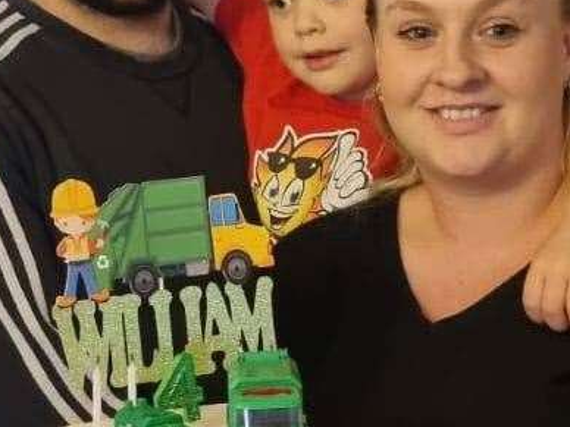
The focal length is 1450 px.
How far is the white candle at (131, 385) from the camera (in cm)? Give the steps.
Edges: (131, 362), (131, 402)
Real size ≈ 2.6 cm
Apparent size = 402 - 362 = 40 px
Depth = focal length · real size / apparent size = 1450 · 2.6 / 40 = 94.2 cm
